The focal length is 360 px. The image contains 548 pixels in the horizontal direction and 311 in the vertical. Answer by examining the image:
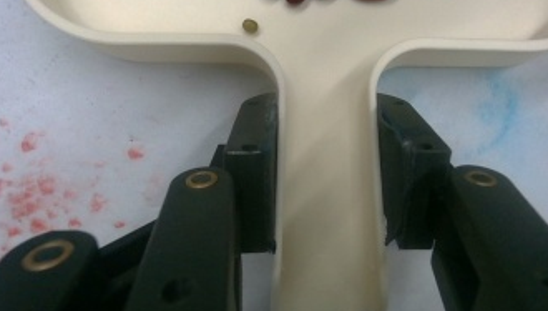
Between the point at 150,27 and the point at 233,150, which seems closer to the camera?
the point at 233,150

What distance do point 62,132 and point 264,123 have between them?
3.01 inches

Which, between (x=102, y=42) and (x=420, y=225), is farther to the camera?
(x=102, y=42)

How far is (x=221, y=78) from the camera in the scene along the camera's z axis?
11.4 cm

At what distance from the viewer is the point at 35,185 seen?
0.374 ft

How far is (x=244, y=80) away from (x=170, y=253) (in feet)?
0.235

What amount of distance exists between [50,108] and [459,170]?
11.8cm

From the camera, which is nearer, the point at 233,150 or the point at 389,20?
the point at 233,150

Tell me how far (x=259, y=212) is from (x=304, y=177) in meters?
0.033

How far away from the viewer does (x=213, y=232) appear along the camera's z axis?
48mm

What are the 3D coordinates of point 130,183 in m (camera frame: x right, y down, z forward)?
(-0.043, 0.008, 0.112)

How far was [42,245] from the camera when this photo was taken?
1.91 inches

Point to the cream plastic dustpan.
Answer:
(326, 74)

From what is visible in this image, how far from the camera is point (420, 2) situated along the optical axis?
105 mm

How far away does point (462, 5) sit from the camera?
10.4cm

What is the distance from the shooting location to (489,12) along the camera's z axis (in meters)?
0.103

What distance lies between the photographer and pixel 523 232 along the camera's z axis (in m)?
0.048

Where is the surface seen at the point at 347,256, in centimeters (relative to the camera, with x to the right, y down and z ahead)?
(1.9, 2.7, 9.4)
